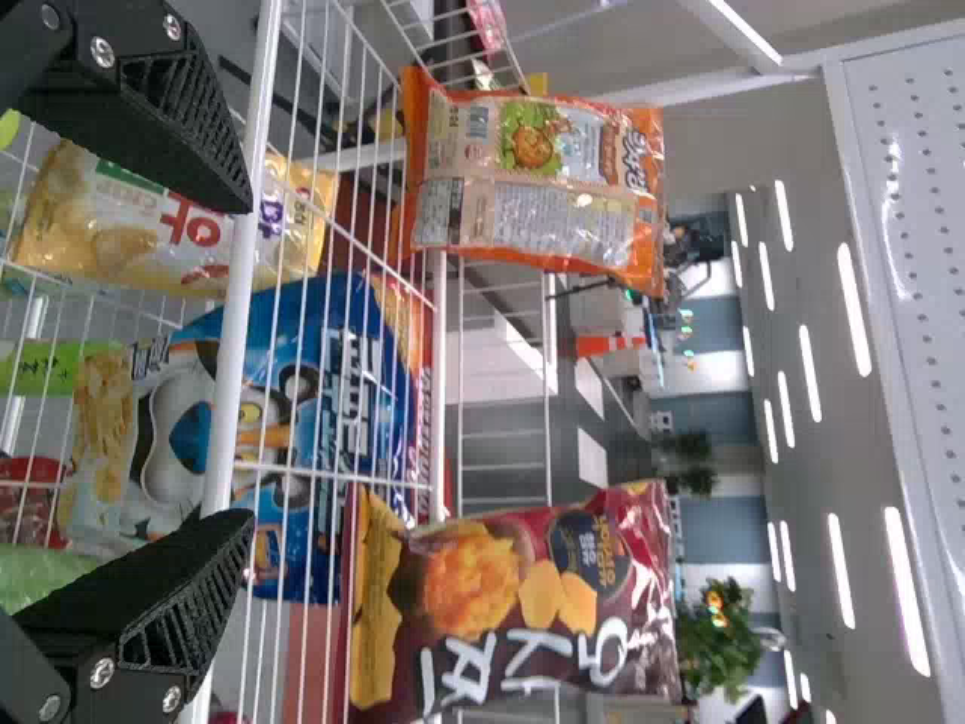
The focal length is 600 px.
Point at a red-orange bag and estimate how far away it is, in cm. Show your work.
Position in the image: (548, 184)
Endpoints: (409, 160), (662, 203)
Size in the image = √((662 − 409)² + (203 − 160)²) = 257 px
Real size ≈ 21.5 cm
Depth = focal length × real size ÷ size in the image = 600 × 21.5 ÷ 257 = 50.2 cm
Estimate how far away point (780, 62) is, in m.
0.496
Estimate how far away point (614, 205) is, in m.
0.482
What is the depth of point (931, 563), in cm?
39.5
